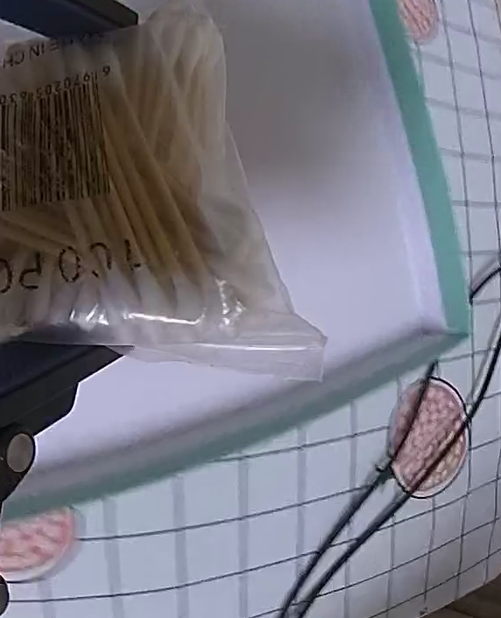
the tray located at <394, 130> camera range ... 247 millimeters
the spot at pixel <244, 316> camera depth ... 99 millimeters
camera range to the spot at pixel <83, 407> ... 194 millimeters
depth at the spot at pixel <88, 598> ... 197 millimeters
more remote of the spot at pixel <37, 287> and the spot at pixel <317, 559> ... the spot at pixel <317, 559>
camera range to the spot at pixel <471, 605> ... 403 millimeters
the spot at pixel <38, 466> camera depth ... 186 millimeters
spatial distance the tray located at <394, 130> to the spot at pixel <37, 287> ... 206 millimeters
